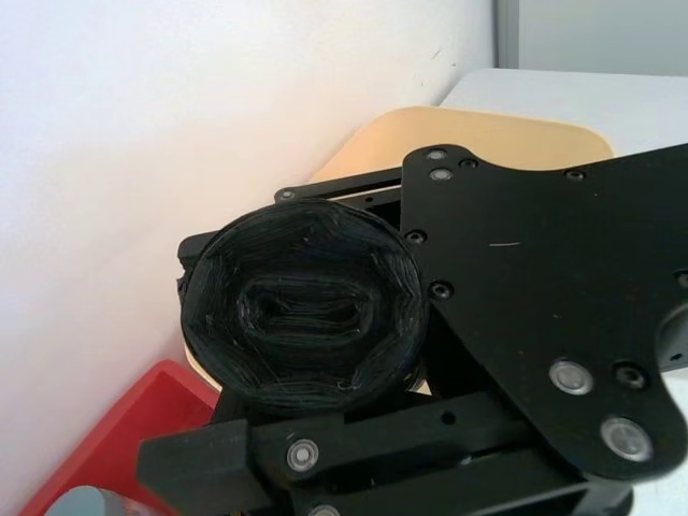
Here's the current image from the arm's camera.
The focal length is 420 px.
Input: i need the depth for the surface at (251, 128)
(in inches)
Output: 15.6in
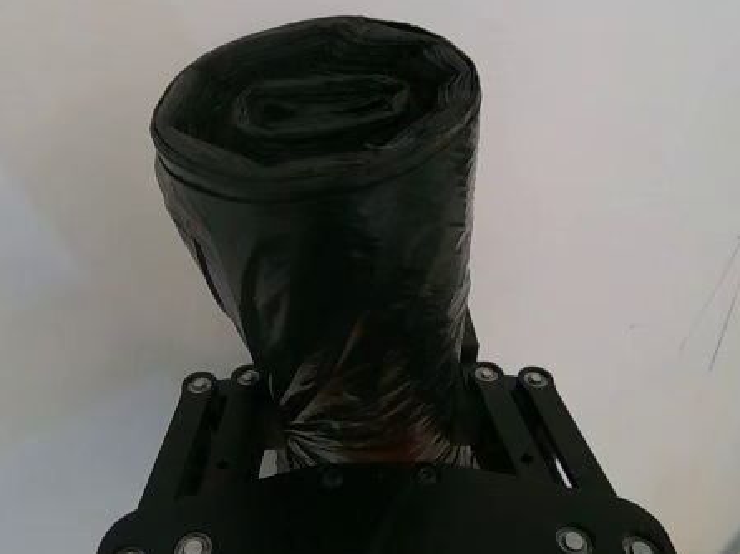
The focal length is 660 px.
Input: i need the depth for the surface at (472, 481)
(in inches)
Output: 4.6in
